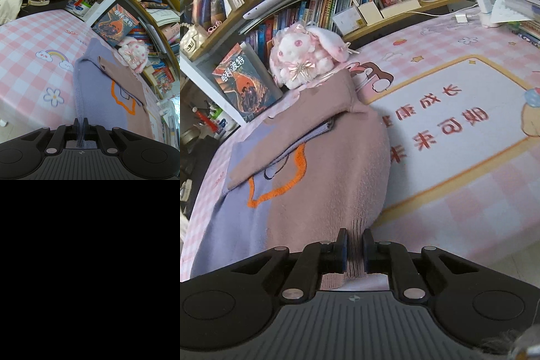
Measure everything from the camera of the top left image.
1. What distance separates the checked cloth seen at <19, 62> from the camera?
I'd estimate 16.5 centimetres.
